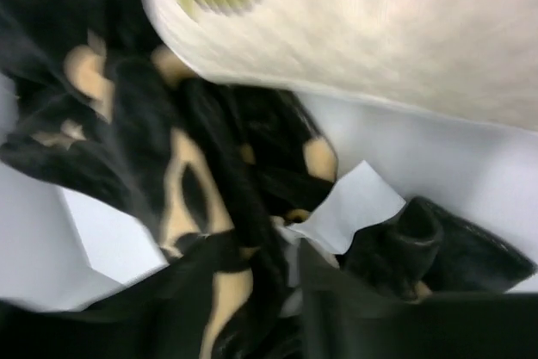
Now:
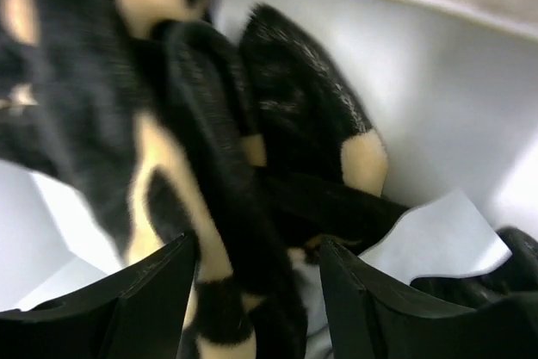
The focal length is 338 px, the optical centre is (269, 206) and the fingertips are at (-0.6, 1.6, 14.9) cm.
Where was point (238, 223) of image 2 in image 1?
[237, 198]
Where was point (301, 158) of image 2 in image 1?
[278, 160]
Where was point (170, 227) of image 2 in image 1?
[193, 200]
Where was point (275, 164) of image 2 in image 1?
[261, 163]
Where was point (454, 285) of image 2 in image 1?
[385, 235]
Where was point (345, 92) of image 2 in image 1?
[302, 114]
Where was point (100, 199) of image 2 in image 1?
[148, 188]
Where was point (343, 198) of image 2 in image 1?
[307, 183]
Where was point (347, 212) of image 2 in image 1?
[310, 192]
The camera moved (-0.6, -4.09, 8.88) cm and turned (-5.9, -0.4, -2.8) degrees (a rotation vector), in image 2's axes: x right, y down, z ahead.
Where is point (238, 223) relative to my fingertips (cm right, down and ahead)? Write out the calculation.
Same point in image 1: (237, 198)
Lens distortion: small
Corrected for the turn = (237, 198) rotated by (5.9, 0.4, 2.8) degrees = (240, 161)
Parallax in y = 161 - 223 = -62 px
Pixels from centre = 161 - 206 = -45 px
Depth = (focal length * move down - pixels from centre * move ahead) / parallax = (338 * (-4.09) - (-45) * 8.88) / (-62) = (-1382.42 - (-399.6)) / (-62) = -982.82 / (-62) = 15.9 cm
Right of the camera = (x - centre x) * depth / focal length = (238 - 269) * 15.9 / 338 = -1.5 cm
Down from the camera = (y - centre y) * depth / focal length = (223 - 206) * 15.9 / 338 = 0.8 cm
Offset = (right, down, depth) - fingertips = (-1.5, 0.8, 15.9) - (-0.6, 1.6, 14.9) = (-0.9, -0.8, 1.0) cm
Between the fingers? maybe
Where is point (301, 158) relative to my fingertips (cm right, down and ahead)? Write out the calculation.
Same point in image 1: (278, 160)
Lens distortion: small
Corrected for the turn = (278, 160) rotated by (5.9, 0.4, 2.8) degrees = (284, 124)
Parallax in y = 124 - 158 = -34 px
Pixels from centre = 124 - 206 = -82 px
Depth = (focal length * move down - pixels from centre * move ahead) / parallax = (338 * (-4.09) - (-82) * 8.88) / (-34) = (-1382.42 - (-728.16)) / (-34) = -654.26 / (-34) = 19.2 cm
Right of the camera = (x - centre x) * depth / focal length = (301 - 269) * 19.2 / 338 = 1.8 cm
Down from the camera = (y - centre y) * depth / focal length = (158 - 206) * 19.2 / 338 = -2.7 cm
Offset = (right, down, depth) - fingertips = (1.8, -2.7, 19.2) - (-0.6, 1.6, 14.9) = (2.4, -4.3, 4.3) cm
Between the fingers? no
